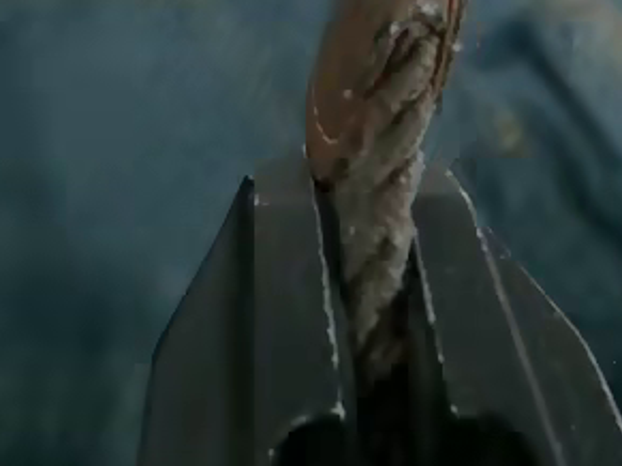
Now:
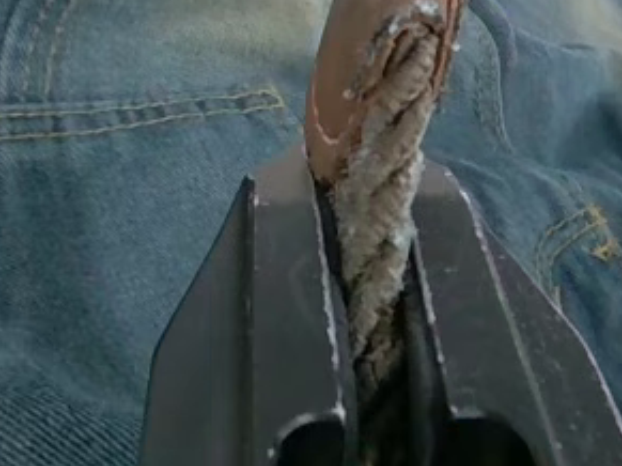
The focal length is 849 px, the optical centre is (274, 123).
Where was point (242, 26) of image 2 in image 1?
out of view
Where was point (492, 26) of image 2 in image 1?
out of view
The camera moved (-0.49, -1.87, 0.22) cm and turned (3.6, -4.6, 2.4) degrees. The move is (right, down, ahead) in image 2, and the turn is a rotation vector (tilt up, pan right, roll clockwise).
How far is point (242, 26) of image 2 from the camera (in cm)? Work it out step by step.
Same point in image 1: out of view, so can't triangulate
Depth by eye ≈ 25.2 cm
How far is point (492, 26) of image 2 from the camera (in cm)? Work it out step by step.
Same point in image 1: out of view, so can't triangulate
Depth by eye ≈ 33.7 cm
